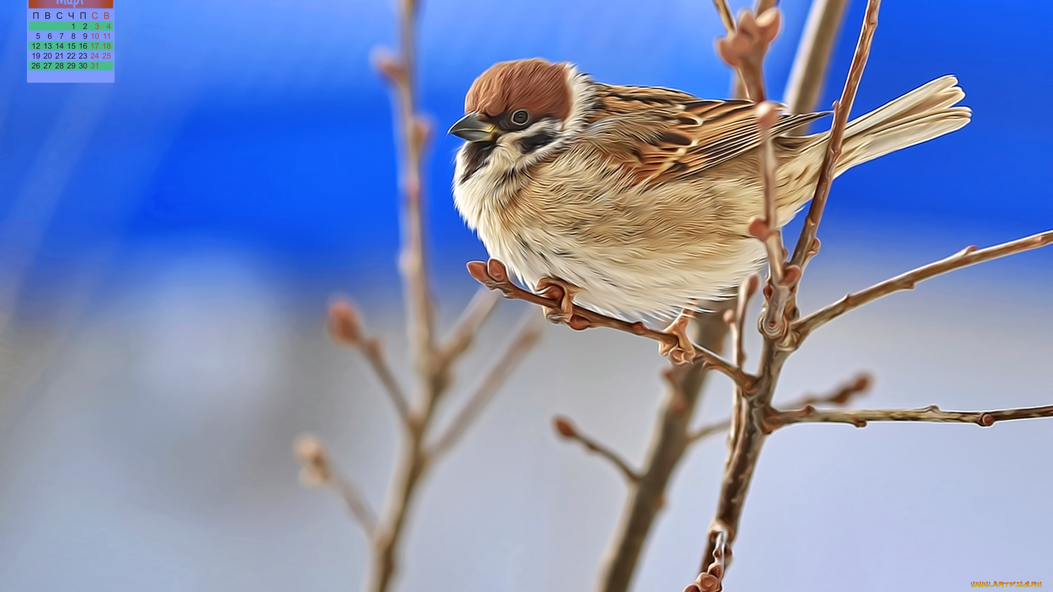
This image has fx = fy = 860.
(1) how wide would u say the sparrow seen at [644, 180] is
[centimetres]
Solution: 5.5 cm
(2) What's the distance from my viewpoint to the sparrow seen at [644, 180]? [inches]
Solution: 8.0 in
